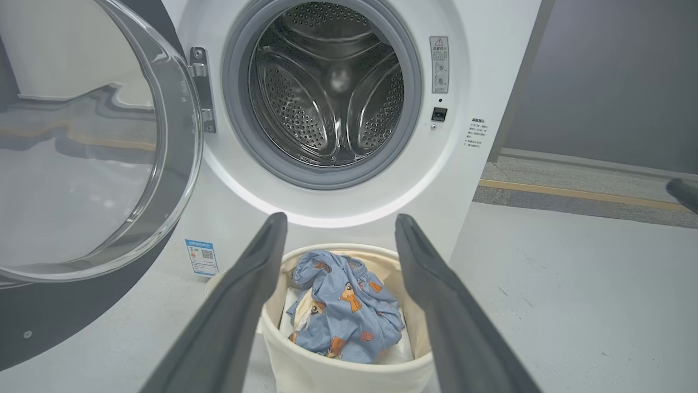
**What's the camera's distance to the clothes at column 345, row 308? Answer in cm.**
44

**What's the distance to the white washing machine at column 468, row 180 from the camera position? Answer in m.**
0.50

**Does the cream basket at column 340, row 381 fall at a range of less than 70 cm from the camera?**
yes

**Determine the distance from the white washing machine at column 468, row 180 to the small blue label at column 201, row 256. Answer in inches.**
25

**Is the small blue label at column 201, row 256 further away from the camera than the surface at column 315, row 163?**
yes

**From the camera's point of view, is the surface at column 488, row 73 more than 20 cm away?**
yes

